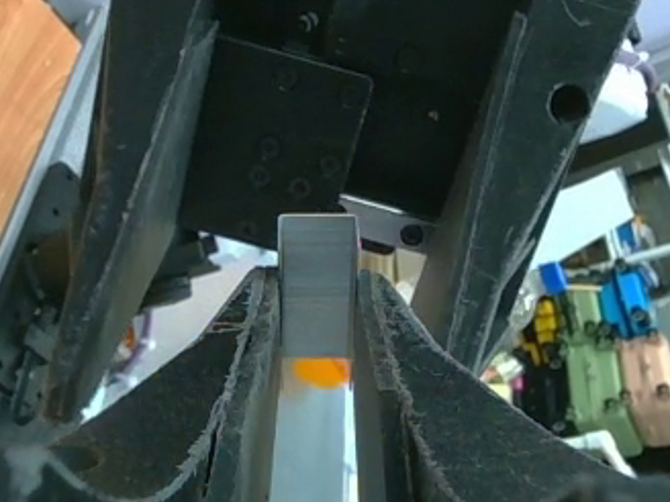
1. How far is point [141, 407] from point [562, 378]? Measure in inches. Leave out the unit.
171.3
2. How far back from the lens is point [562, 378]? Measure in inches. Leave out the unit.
167.6
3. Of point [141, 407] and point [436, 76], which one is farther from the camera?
point [436, 76]
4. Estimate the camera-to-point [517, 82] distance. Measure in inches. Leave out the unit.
6.6
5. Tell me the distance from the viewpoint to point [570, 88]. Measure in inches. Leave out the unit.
6.7
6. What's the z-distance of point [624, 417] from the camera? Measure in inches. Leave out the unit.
161.1
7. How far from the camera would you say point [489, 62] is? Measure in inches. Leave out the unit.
7.3
